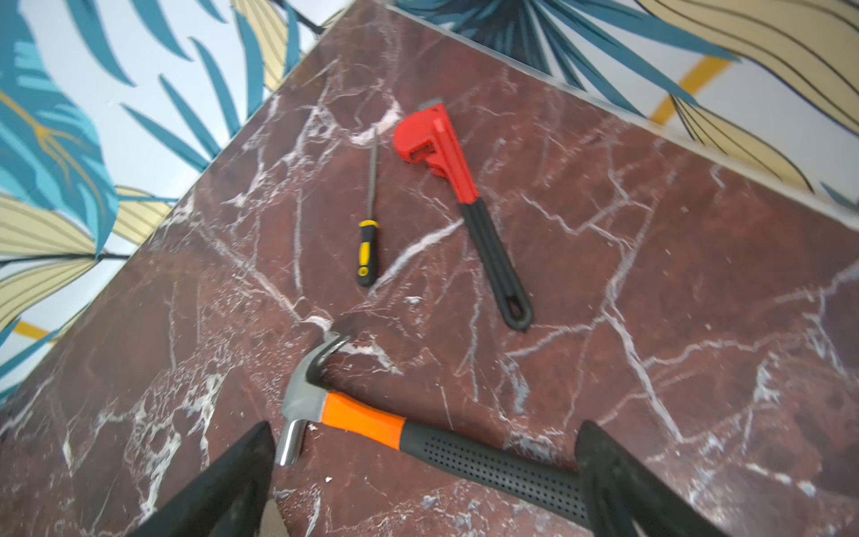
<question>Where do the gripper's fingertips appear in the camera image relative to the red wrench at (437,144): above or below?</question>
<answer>below</answer>
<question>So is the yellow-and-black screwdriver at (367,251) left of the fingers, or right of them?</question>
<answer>left</answer>
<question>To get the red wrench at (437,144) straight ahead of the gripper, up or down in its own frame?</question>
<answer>up</answer>
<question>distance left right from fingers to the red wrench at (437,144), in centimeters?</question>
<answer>1.2 centimeters to the right</answer>
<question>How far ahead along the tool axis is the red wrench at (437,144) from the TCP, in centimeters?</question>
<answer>23.5 centimeters</answer>
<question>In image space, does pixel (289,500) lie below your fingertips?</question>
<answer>yes</answer>
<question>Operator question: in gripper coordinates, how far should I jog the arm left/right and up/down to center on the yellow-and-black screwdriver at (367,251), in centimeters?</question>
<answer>5.4 centimeters to the left, then 2.8 centimeters down</answer>
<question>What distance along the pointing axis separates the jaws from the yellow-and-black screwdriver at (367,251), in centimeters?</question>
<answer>19.4 centimeters</answer>
